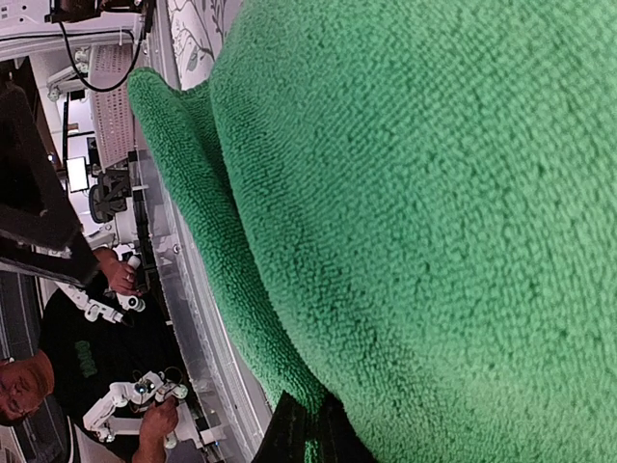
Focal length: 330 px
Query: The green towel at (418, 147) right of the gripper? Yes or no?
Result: yes
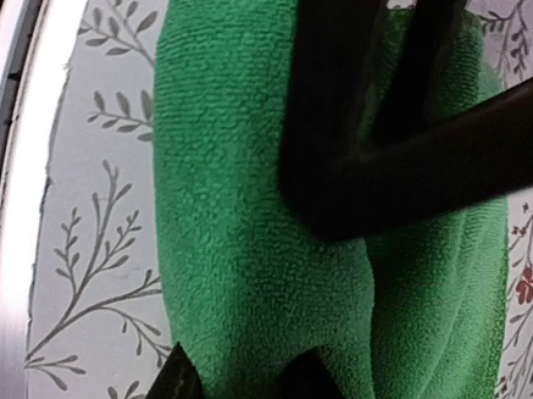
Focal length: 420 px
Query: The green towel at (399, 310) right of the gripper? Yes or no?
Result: yes
